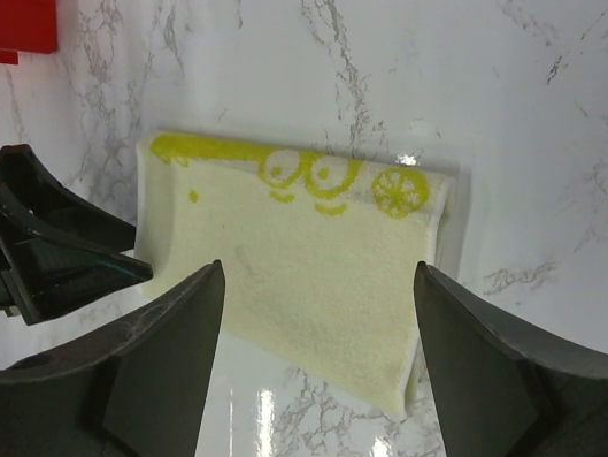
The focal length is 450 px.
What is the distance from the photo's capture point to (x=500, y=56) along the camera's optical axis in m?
0.222

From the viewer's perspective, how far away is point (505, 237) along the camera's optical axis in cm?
23.6

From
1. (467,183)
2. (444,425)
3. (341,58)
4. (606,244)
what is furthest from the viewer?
(341,58)

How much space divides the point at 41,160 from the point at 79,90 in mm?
106

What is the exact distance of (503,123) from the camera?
0.226 metres

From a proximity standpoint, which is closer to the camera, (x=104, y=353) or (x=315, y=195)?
(x=104, y=353)

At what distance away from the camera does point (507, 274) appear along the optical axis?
23.8cm

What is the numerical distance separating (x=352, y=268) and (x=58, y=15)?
38.0 cm

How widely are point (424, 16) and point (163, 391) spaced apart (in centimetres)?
22.8

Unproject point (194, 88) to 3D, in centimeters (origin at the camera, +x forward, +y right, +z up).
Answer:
(34.4, -8.4, 10.8)

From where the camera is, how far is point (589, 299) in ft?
0.715

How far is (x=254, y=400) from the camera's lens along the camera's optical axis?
1.193 ft

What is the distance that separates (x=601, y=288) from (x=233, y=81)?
261 mm

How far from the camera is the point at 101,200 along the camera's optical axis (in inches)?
17.13

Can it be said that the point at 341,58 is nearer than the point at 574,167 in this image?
No

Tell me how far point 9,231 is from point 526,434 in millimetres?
314

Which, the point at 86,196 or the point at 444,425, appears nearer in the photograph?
the point at 444,425

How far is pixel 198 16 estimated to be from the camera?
33.1 cm

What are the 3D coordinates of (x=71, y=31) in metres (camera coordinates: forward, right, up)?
(0.420, -0.217, 0.184)

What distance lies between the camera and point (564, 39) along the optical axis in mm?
204

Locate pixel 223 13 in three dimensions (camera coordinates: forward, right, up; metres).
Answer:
(0.317, -0.057, 0.154)

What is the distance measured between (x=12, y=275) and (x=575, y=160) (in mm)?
339

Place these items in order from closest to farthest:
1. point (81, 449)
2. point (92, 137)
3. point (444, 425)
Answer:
point (81, 449), point (444, 425), point (92, 137)
